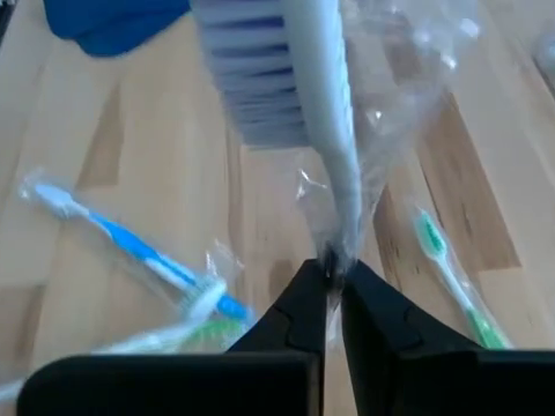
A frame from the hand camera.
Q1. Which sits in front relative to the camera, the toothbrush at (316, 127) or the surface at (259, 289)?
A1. the toothbrush at (316, 127)

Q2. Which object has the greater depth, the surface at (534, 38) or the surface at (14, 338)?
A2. the surface at (534, 38)

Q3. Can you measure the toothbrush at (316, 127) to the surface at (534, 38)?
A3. around 0.356 meters

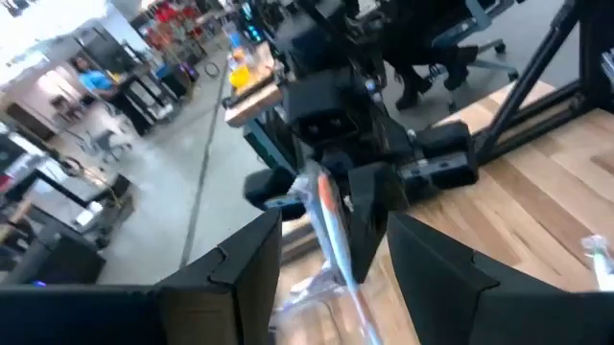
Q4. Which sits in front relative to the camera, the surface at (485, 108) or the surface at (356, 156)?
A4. the surface at (356, 156)

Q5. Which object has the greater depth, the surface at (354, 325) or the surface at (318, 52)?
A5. the surface at (354, 325)

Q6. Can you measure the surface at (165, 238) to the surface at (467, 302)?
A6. around 3.109 meters

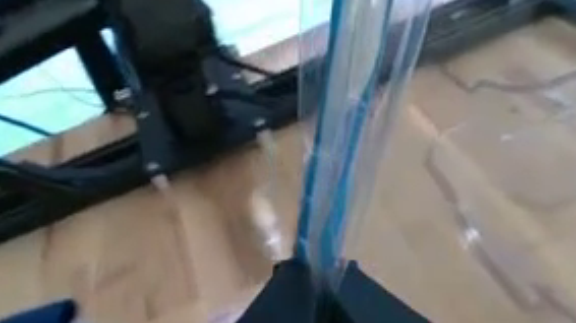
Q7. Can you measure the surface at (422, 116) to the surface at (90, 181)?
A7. around 0.316 meters

